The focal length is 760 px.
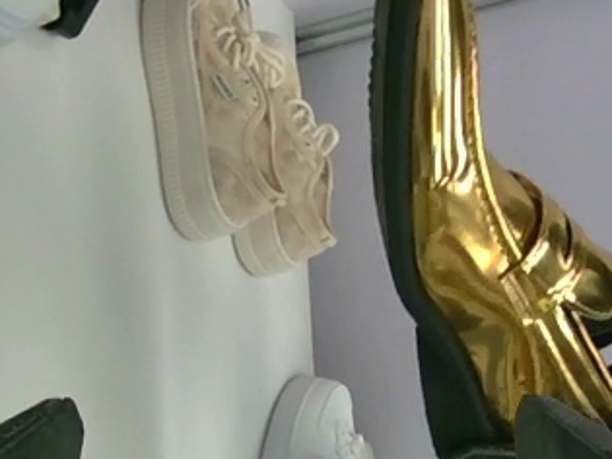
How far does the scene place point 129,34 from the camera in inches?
24.89

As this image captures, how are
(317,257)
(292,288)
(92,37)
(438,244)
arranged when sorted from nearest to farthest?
(438,244)
(92,37)
(292,288)
(317,257)

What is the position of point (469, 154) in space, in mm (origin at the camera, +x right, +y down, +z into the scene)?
(65, -29, 310)

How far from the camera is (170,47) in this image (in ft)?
2.11

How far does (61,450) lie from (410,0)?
20.8cm

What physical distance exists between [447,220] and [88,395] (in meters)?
0.31

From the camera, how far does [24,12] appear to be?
41.5cm

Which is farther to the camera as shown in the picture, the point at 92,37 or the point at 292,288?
the point at 292,288

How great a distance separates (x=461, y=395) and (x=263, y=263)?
1.344 ft

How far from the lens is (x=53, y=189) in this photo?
51.5 centimetres

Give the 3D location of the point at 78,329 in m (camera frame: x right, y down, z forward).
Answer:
(-0.156, 0.069, 0.513)

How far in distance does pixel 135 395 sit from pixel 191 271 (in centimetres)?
13.7

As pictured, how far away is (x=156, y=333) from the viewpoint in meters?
0.60

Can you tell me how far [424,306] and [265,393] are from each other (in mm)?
453

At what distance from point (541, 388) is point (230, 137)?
36.5 cm

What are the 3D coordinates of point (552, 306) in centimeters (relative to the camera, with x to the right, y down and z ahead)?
(10.8, 3.4, 33.4)

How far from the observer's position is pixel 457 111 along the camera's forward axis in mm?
301

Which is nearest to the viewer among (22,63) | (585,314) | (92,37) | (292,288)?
(585,314)

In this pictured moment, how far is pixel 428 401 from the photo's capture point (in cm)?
37.7

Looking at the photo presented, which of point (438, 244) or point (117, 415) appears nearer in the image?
point (438, 244)

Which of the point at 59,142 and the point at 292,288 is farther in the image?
the point at 292,288

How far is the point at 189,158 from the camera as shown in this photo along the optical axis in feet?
2.08

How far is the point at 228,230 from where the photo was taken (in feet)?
2.14
